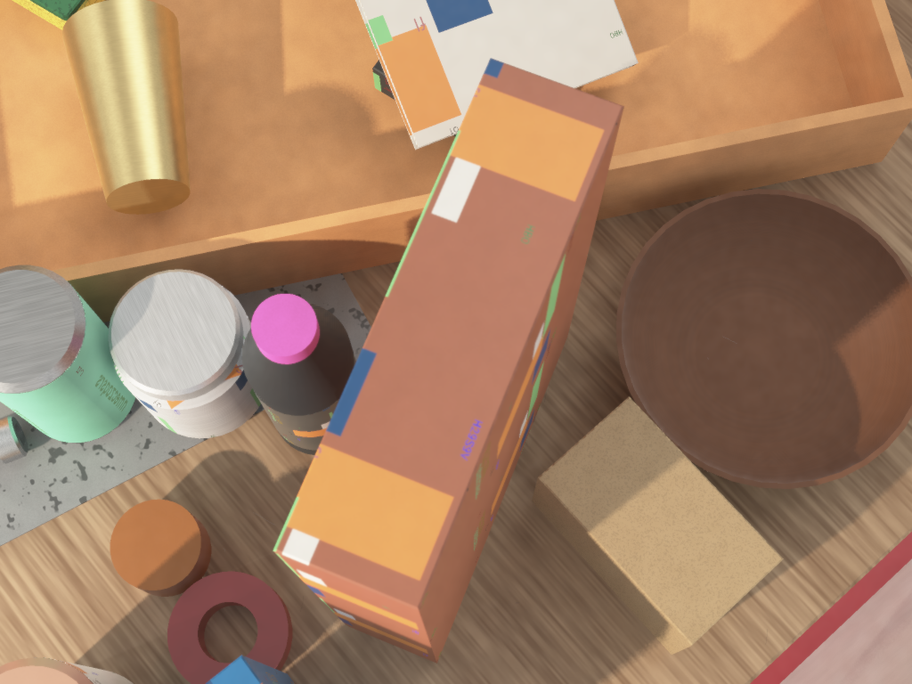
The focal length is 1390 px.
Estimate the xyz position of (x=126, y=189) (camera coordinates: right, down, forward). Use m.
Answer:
(-0.183, -0.085, 0.773)

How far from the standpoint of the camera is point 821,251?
79.6 cm

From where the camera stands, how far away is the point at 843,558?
2.514 feet

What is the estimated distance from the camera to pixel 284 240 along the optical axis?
746mm

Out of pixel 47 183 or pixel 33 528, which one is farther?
pixel 47 183

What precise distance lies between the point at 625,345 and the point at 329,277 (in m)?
0.178

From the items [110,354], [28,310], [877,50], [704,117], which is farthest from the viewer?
[704,117]

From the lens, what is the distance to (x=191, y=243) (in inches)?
29.11

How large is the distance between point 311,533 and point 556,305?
15.7 centimetres

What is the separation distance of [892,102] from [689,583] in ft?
0.943

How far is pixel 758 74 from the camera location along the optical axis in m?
0.844

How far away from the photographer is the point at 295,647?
2.476 ft

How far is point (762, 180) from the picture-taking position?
2.680 ft

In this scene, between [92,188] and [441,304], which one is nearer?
[441,304]

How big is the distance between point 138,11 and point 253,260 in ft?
0.528

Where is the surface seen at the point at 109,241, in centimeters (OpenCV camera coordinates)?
(-20.3, -5.9, 81.7)

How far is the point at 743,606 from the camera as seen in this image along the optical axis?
29.89 inches
